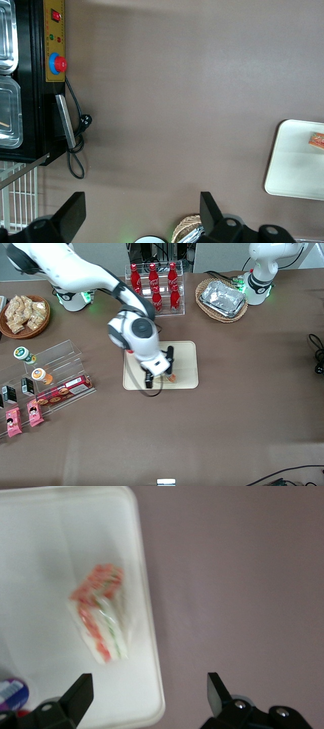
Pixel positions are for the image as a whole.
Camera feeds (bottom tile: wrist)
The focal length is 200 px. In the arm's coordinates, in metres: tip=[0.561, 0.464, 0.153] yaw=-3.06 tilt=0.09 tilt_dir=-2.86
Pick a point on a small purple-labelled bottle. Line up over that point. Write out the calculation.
Small purple-labelled bottle: at (10, 693)
Where the gripper would land: (149, 630)
Gap right in the picture: about -0.199 m
Gap up in the picture: about -0.078 m
Picture right, in the arm's axes = (cos(yaw), sin(yaw)) = (cos(-3.06), sin(-3.06)) = (-0.997, -0.082)
Picture up, in the arm's axes = (-sin(yaw), cos(yaw)) = (0.082, -0.997)
Move = gap right * picture right + gap up * picture up = -0.199 * (-0.997, -0.082) + (-0.078) * (0.082, -0.997) = (0.192, 0.094) m
Goal = tip + move = (0.561, 0.464) + (0.192, 0.094) = (0.753, 0.558) m
Length of the move = sqrt(0.192^2 + 0.094^2) = 0.214 m
Already lined up (within 0.02 m)? 0.214 >= 0.02, so no
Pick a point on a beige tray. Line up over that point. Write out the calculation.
Beige tray: at (50, 547)
Where the gripper would land: (149, 630)
Gap right in the picture: about -0.142 m
Gap up in the picture: about 0.130 m
Picture right, in the arm's axes = (cos(yaw), sin(yaw)) = (cos(-3.06), sin(-3.06)) = (-0.997, -0.082)
Picture up, in the arm's axes = (-sin(yaw), cos(yaw)) = (0.082, -0.997)
Move = gap right * picture right + gap up * picture up = -0.142 * (-0.997, -0.082) + 0.130 * (0.082, -0.997) = (0.152, -0.118) m
Goal = tip + move = (0.561, 0.464) + (0.152, -0.118) = (0.713, 0.346) m
Length of the move = sqrt(0.152^2 + (-0.118)^2) = 0.192 m
Already lined up (within 0.02 m)? 0.192 >= 0.02, so no
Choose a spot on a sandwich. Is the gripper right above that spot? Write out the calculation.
Sandwich: at (101, 617)
Where the gripper would land: (149, 630)
Gap right in the picture: about -0.062 m
Gap up in the picture: about 0.031 m
Picture right, in the arm's axes = (cos(yaw), sin(yaw)) = (cos(-3.06), sin(-3.06)) = (-0.997, -0.082)
Picture up, in the arm's axes = (-sin(yaw), cos(yaw)) = (0.082, -0.997)
Move = gap right * picture right + gap up * picture up = -0.062 * (-0.997, -0.082) + 0.031 * (0.082, -0.997) = (0.064, -0.026) m
Goal = tip + move = (0.561, 0.464) + (0.064, -0.026) = (0.625, 0.438) m
Length of the move = sqrt(0.064^2 + (-0.026)^2) = 0.069 m
Lined up (within 0.02 m)? 0.069 >= 0.02, so no
